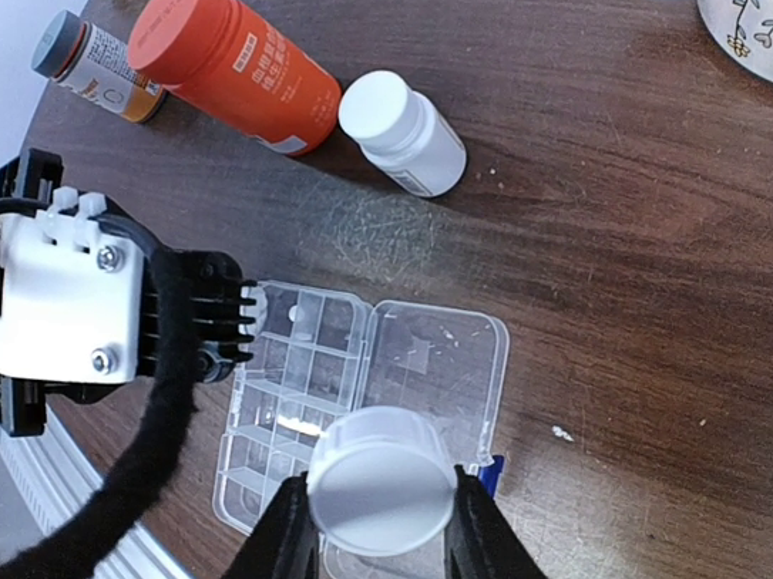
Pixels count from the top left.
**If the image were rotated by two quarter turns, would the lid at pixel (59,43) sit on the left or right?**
Right

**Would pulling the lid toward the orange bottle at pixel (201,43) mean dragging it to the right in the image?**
Yes

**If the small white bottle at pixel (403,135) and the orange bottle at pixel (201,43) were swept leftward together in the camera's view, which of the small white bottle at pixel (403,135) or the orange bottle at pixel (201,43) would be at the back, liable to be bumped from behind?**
The small white bottle

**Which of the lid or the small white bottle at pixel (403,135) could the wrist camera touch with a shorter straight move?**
The small white bottle

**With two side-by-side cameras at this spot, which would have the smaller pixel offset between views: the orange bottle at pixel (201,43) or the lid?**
The lid

